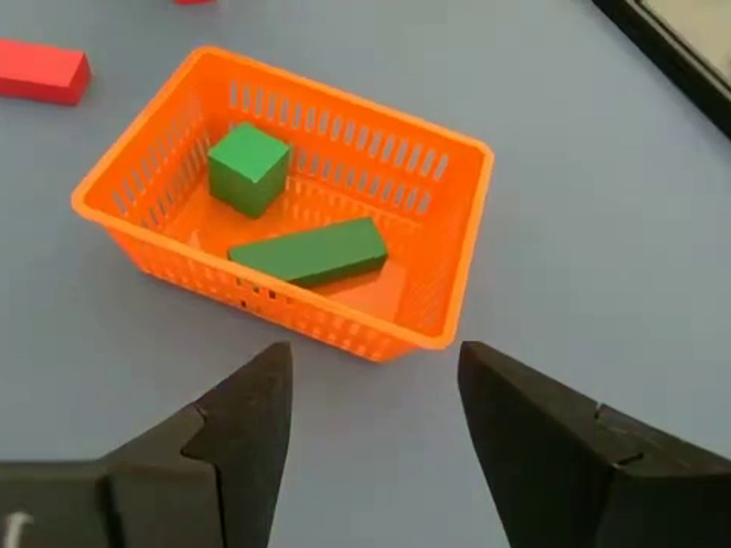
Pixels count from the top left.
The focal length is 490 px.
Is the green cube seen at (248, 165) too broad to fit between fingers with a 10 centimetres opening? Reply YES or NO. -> NO.
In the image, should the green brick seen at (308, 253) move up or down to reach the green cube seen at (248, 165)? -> up
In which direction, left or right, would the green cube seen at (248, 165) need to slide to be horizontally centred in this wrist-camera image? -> right
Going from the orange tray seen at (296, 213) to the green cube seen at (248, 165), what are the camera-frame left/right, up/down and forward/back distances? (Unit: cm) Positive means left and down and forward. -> +2.0, -2.0, -2.6
